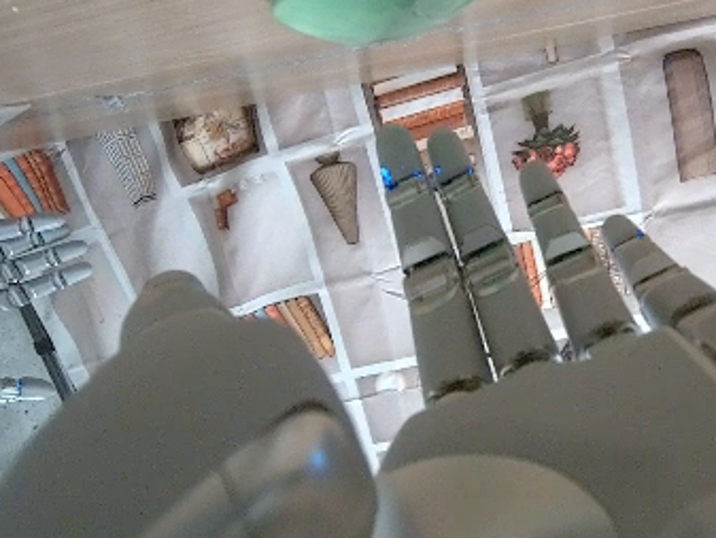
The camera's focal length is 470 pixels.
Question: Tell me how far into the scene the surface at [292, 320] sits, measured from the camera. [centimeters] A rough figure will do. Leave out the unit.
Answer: 87

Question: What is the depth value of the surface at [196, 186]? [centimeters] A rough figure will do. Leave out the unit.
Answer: 84

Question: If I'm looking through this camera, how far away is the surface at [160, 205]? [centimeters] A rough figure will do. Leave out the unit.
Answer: 88

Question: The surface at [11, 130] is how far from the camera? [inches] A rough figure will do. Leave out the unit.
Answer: 26

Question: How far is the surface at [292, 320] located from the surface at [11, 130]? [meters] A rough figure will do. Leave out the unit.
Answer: 0.42

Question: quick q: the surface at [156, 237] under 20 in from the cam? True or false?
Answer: false

